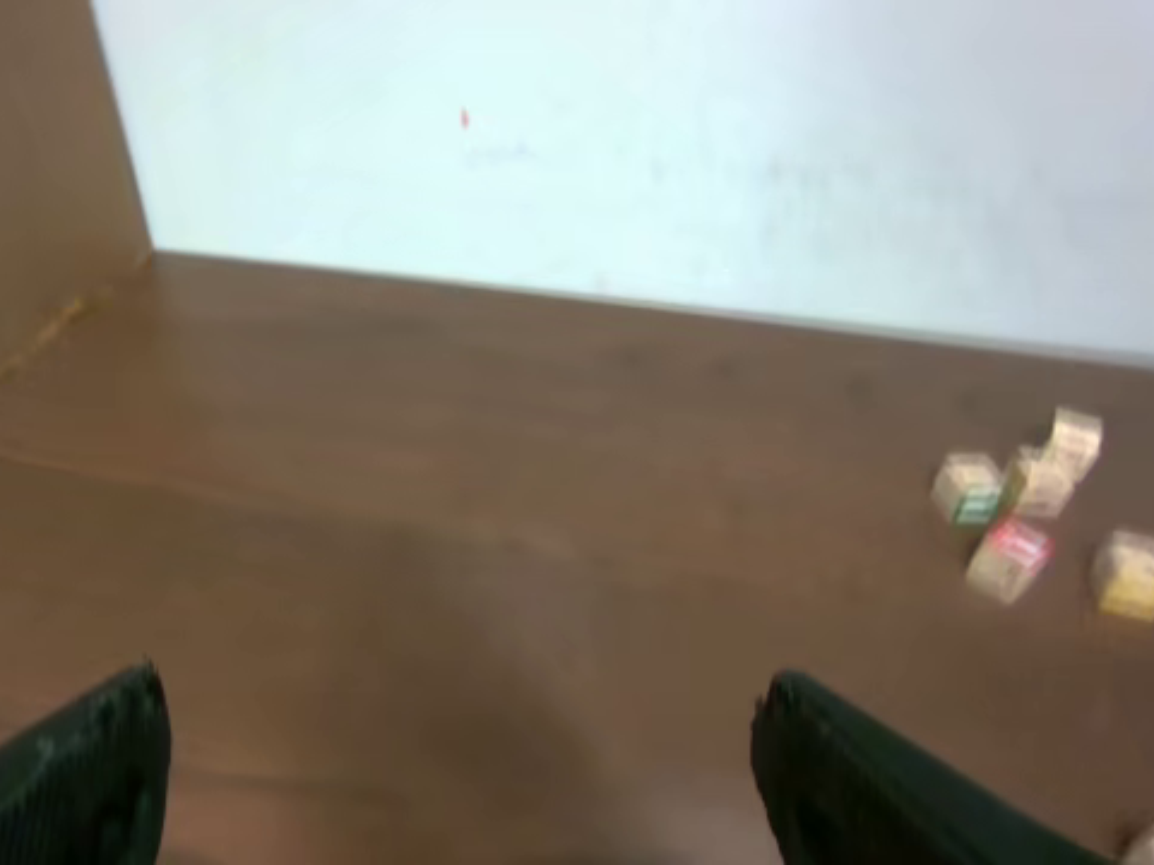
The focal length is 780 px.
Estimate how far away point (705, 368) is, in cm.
68.0
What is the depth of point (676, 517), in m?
0.539
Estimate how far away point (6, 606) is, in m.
0.481
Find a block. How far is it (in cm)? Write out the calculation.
Pixel: (1013, 556)
Endpoints: (988, 591), (1031, 527)
Size in the image = sqrt((1031 - 988)**2 + (591 - 527)**2) = 77 px
Real size ~ 4.8 cm
Distance = focal length * real size / size in the image = 780 * 4.8 / 77 = 48.6 cm
